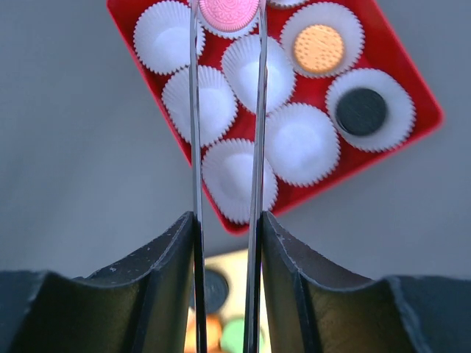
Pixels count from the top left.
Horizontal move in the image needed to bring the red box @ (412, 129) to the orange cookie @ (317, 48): left.
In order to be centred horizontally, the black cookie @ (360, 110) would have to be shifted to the left.
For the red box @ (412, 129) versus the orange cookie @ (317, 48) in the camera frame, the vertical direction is down.
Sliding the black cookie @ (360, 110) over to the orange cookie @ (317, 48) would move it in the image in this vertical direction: up.
